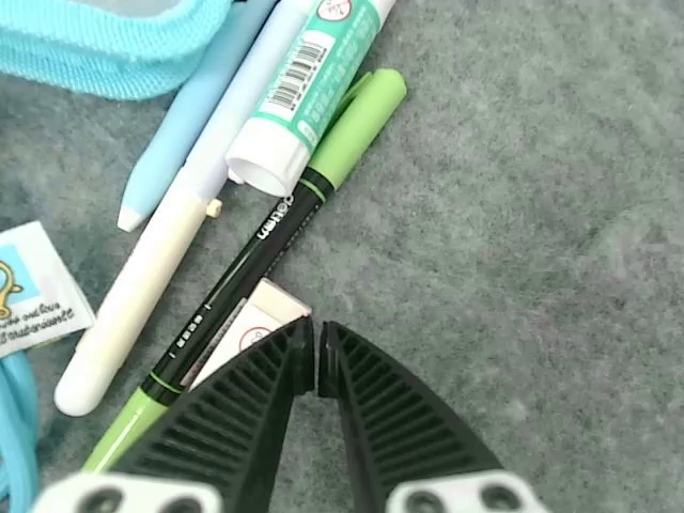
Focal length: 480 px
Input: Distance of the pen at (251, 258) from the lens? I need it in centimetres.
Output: 13.2 centimetres
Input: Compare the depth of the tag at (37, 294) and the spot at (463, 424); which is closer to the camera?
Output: the spot at (463, 424)
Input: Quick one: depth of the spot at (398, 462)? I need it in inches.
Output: 3.3 inches
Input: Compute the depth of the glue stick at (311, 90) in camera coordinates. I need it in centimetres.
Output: 12.8 centimetres
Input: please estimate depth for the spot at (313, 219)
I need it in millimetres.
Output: 143 millimetres
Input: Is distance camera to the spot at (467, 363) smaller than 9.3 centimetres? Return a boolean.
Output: false
